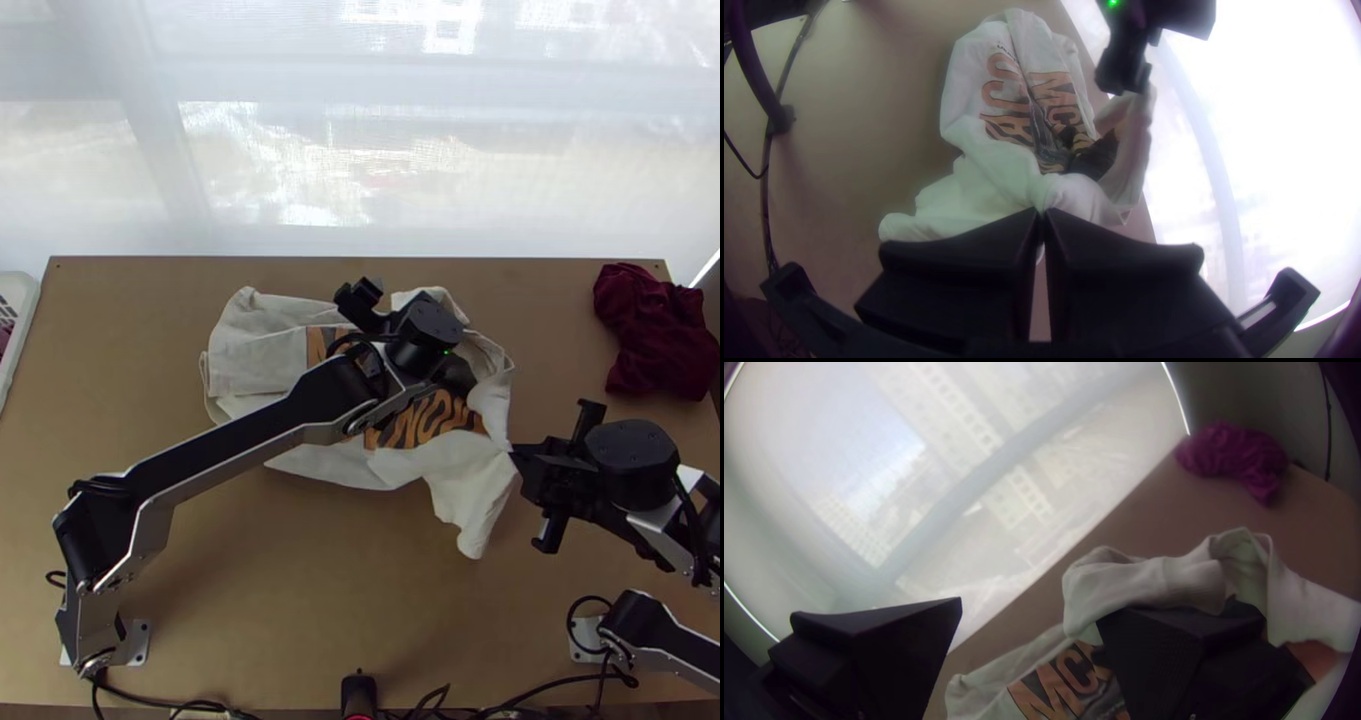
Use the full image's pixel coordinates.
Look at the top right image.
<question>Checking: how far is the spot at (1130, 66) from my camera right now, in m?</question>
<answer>0.171 m.</answer>
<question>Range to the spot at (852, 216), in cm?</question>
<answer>19.8 cm.</answer>
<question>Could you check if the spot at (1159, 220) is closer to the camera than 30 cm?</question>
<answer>No.</answer>
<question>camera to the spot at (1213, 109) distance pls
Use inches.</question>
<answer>22.7 in.</answer>
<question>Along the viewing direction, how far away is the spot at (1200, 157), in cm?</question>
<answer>61.9 cm.</answer>
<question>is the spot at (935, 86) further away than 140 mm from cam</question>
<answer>Yes.</answer>
